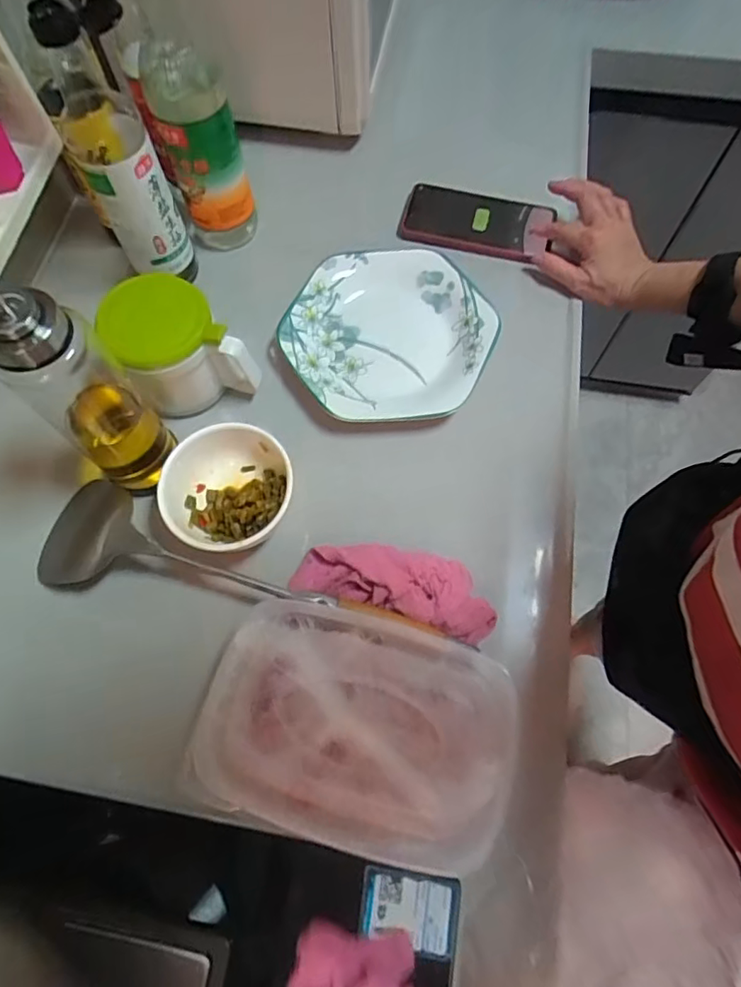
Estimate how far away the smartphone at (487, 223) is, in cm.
63.3
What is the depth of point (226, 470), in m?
0.455
